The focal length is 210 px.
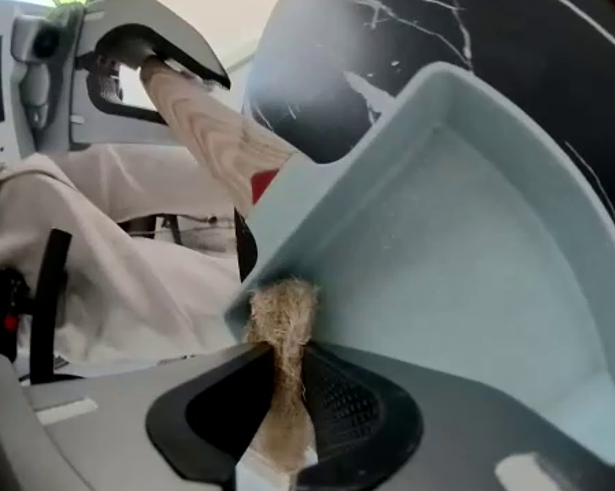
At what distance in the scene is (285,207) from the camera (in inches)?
3.44

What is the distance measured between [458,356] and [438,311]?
0.085 feet

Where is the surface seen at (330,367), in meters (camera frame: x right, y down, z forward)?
(0.011, 0.052, 0.082)

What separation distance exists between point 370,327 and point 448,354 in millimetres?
41

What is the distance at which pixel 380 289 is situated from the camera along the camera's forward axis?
99mm

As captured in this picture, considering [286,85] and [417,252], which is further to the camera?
[286,85]

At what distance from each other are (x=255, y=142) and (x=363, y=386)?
10.7cm

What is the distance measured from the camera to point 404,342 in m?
0.10

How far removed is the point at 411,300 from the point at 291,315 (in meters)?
0.06

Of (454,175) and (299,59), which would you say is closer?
(454,175)

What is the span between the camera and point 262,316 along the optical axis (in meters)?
0.11

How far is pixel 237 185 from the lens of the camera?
90 mm

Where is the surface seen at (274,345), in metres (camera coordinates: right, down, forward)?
(-0.017, 0.054, 0.104)

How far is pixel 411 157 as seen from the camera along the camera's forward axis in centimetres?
8.6

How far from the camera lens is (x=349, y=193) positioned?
0.09m

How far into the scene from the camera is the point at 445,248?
0.08 metres

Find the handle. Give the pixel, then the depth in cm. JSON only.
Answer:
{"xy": [217, 137], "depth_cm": 8.8}
